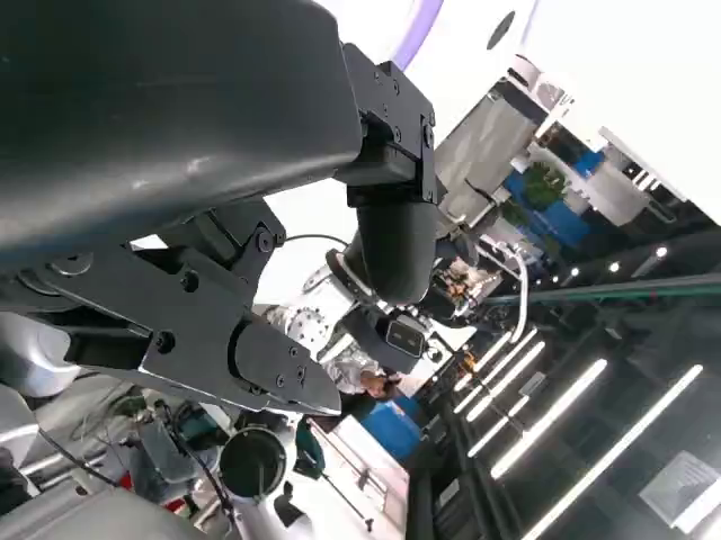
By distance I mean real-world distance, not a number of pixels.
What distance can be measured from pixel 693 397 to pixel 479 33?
2957 mm

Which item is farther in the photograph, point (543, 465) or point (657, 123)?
point (543, 465)

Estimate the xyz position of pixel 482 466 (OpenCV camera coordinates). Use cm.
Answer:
(103.3, 174.2, 393.2)

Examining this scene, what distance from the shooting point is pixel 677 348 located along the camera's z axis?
3027 mm

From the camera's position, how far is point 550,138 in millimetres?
4207

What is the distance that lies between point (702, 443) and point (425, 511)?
2.325 metres

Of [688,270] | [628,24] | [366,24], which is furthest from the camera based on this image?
[688,270]

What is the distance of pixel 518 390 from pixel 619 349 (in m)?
1.172

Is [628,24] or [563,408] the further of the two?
[563,408]

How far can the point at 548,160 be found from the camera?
4289mm

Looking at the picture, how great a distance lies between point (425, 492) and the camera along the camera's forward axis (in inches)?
161.75

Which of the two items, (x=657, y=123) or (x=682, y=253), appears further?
(x=682, y=253)

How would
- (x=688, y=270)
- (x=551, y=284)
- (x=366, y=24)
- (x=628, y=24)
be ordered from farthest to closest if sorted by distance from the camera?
(x=551, y=284), (x=688, y=270), (x=628, y=24), (x=366, y=24)

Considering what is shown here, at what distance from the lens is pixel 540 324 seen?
184.48 inches

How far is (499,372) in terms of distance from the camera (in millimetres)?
4687

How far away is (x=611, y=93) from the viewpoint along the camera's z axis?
0.693 metres

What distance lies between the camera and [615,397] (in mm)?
3308

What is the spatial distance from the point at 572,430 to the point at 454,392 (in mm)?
1630

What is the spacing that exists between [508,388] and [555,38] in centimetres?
432.0

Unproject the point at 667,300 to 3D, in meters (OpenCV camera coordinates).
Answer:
(2.313, 0.225, 3.379)

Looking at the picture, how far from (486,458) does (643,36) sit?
4130mm

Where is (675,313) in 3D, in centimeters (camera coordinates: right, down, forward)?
(230.7, 31.2, 328.2)

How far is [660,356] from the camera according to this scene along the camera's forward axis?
10.206 ft
